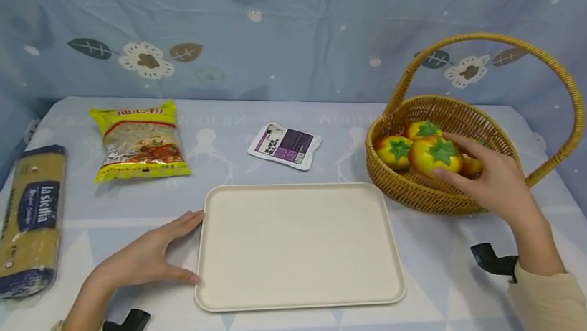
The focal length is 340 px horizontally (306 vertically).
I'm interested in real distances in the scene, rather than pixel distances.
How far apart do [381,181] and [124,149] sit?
0.44 m

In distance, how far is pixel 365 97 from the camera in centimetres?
73.1

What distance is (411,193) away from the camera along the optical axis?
0.55 meters

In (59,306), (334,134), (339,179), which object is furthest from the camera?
(334,134)

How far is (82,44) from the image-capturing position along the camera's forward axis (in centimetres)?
59.2

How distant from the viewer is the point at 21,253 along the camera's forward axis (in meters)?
0.47

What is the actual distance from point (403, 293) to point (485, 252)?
133 mm

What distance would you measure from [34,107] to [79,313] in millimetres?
509

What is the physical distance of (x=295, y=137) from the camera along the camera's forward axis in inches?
26.18

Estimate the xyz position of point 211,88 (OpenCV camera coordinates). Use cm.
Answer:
(-16.8, -17.7, 69.4)

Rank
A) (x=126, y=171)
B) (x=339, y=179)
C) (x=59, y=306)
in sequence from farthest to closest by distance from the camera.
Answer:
(x=339, y=179) → (x=126, y=171) → (x=59, y=306)

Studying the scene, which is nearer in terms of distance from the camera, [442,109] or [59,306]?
[59,306]

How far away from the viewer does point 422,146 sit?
482 mm

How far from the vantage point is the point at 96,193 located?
57.6 centimetres

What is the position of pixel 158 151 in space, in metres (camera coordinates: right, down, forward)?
(-0.232, -0.028, 0.579)

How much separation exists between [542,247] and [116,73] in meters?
0.75

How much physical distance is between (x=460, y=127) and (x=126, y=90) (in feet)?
2.25

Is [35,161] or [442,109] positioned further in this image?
[442,109]

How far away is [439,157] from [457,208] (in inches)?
5.73

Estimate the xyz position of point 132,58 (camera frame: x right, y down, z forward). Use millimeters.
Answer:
(-297, -220, 619)

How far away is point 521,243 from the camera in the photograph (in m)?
0.41

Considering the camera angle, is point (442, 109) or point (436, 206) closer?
point (436, 206)

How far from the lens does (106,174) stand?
549 millimetres
